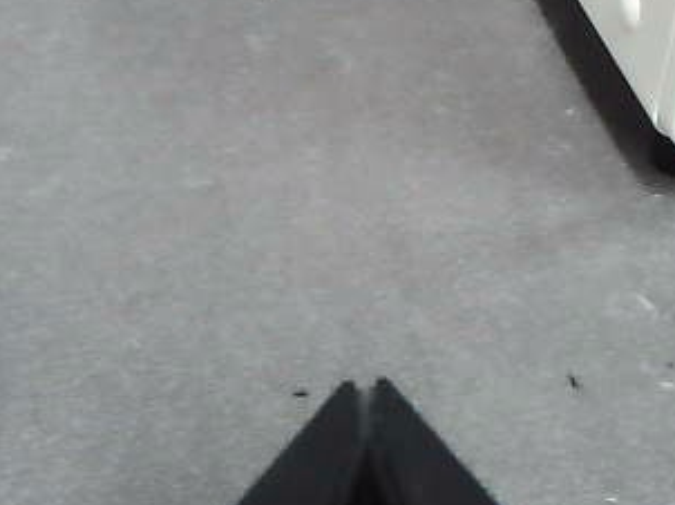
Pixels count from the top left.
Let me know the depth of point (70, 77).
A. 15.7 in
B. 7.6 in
A
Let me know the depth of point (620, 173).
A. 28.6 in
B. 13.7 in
B
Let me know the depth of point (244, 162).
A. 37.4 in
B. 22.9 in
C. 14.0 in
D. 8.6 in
C
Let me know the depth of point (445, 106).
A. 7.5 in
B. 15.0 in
B
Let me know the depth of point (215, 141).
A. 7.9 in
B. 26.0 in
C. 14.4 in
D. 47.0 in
C
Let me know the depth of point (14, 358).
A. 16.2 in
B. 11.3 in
B
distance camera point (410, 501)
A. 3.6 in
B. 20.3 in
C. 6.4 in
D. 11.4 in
A
